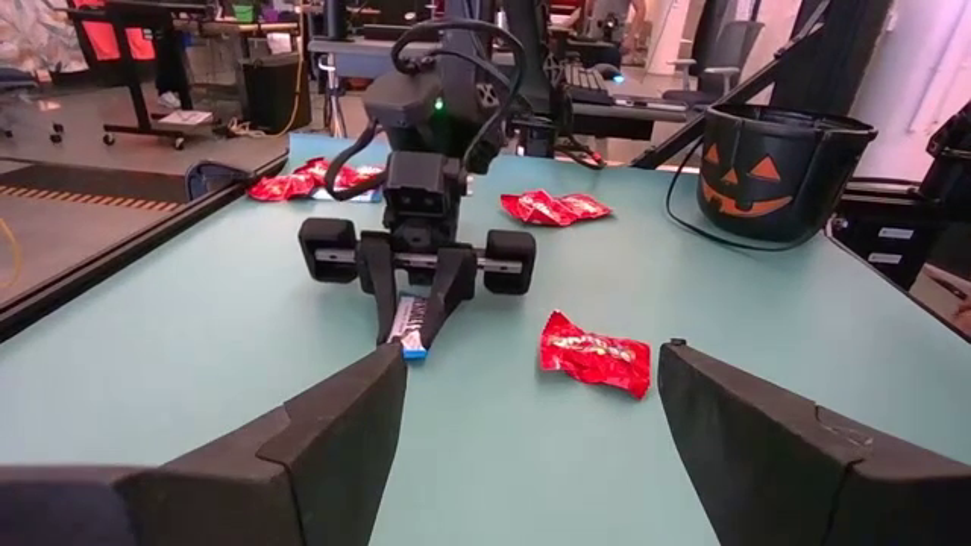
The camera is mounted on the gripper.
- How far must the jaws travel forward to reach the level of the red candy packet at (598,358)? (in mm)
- 205 mm
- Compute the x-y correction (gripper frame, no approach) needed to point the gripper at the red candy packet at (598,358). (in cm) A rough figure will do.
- right: 6 cm, down: 11 cm
